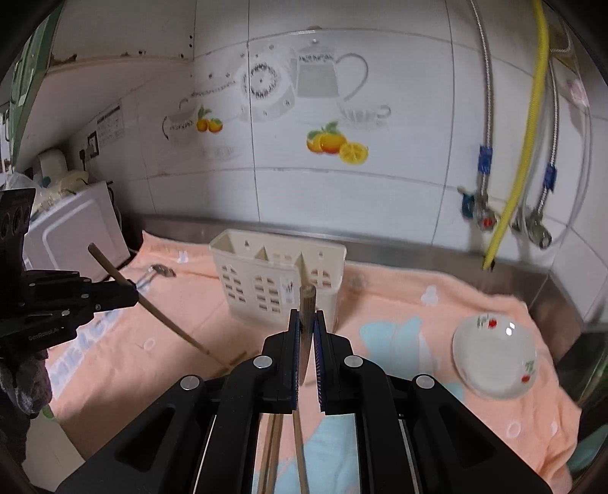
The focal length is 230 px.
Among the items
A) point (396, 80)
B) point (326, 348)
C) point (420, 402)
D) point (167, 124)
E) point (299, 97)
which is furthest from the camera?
point (167, 124)

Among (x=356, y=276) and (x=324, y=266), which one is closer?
(x=324, y=266)

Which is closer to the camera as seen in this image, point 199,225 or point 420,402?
point 420,402

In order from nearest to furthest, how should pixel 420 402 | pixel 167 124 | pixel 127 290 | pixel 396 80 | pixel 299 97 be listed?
pixel 420 402 < pixel 127 290 < pixel 396 80 < pixel 299 97 < pixel 167 124

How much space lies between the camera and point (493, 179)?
0.27 metres

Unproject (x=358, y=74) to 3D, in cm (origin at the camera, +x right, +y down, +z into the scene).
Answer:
(8.2, -27.5, 26.3)

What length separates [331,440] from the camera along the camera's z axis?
223 mm

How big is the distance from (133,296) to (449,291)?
46.3cm

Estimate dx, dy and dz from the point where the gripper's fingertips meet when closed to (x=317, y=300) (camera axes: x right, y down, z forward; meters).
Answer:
(0.018, 0.021, 0.189)

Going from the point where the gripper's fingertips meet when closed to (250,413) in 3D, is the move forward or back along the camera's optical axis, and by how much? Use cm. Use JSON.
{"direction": "back", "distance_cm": 7.2}

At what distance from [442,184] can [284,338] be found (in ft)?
1.17

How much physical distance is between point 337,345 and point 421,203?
0.34 metres

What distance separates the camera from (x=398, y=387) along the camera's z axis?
0.230 feet

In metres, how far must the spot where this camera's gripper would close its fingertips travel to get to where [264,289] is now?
0.20

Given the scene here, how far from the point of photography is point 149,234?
0.54 meters

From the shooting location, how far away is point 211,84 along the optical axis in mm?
322

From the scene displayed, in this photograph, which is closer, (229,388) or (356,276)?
(229,388)

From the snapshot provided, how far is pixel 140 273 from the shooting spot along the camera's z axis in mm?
471

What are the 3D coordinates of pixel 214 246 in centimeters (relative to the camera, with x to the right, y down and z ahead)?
(-13.6, -1.8, 34.2)

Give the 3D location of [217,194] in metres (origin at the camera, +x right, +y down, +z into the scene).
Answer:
(-0.179, -0.134, 0.454)

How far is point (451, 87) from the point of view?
0.23m

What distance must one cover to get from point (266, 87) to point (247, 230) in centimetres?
27.1

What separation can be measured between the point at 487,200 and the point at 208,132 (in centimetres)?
50.7

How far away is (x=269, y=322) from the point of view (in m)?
0.37

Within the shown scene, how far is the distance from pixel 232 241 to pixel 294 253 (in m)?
0.11

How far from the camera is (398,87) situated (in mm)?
257

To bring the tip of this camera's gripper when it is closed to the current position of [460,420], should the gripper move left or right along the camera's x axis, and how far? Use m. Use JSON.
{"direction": "right", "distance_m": 0.047}
